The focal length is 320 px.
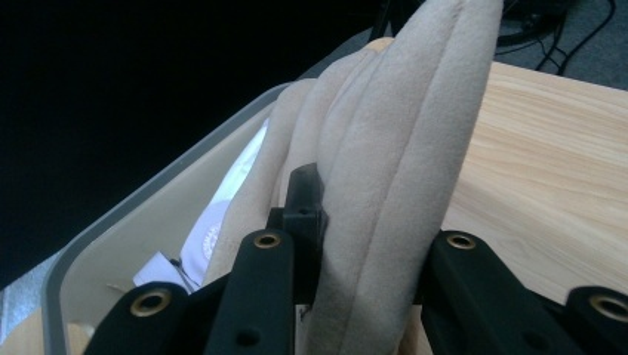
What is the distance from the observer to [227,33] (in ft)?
3.039

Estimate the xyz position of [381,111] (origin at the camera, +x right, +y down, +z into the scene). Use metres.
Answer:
(0.017, -0.016, 0.078)

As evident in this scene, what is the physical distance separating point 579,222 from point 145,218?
344 mm

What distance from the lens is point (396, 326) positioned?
8.2 centimetres

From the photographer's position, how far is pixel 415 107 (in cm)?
7.5

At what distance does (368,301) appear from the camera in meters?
0.081

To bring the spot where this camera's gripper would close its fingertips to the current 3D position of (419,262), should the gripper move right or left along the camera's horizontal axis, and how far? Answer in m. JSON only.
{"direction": "right", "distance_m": 0.018}

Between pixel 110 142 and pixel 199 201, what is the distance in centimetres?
78.0

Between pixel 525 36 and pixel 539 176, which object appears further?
pixel 525 36

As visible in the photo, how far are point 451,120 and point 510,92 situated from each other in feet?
1.028

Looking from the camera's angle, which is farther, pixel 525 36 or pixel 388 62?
pixel 525 36

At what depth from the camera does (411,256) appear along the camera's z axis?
3.10 inches

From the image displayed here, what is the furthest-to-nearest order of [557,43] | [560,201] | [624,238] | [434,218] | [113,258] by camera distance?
[557,43] > [113,258] > [560,201] > [624,238] > [434,218]

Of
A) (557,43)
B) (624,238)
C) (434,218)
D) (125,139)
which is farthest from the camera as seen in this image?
(557,43)

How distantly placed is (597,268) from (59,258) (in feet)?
1.297

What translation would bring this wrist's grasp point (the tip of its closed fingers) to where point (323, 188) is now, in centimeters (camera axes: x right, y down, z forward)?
(-0.6, -0.5, -1.6)

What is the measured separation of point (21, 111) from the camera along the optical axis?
76.2cm

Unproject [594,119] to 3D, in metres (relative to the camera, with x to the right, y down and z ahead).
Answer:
(0.245, -0.051, 0.277)

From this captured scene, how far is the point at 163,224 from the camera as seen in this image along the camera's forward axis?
294 millimetres

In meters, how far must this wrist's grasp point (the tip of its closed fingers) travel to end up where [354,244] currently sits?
0.032

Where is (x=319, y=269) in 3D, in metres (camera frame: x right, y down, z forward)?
(0.002, 0.024, 0.086)

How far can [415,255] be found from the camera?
7.9 cm

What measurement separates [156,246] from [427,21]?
30.0cm

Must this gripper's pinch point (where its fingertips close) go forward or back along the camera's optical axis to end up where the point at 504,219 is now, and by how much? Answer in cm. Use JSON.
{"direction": "forward", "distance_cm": 13.6}

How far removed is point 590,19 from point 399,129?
168.5cm

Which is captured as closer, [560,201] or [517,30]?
[560,201]

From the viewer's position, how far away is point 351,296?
0.268 ft
